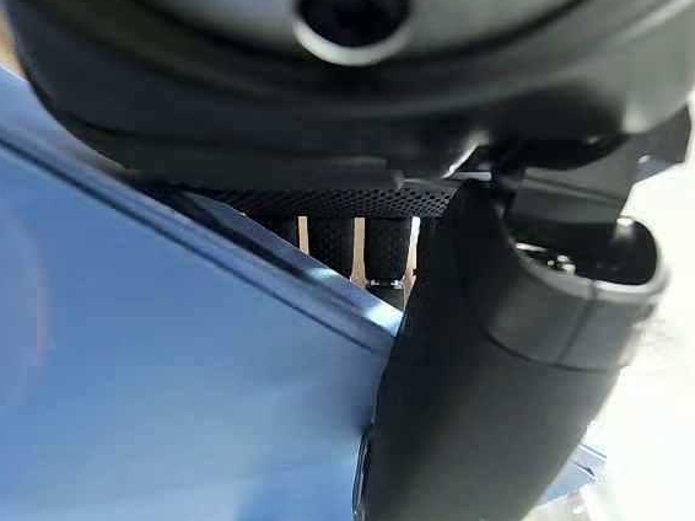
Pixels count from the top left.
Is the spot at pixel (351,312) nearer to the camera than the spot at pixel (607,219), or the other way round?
The spot at pixel (607,219).
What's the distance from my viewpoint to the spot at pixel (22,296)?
7.7 centimeters.
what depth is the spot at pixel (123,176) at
7.3 centimeters.
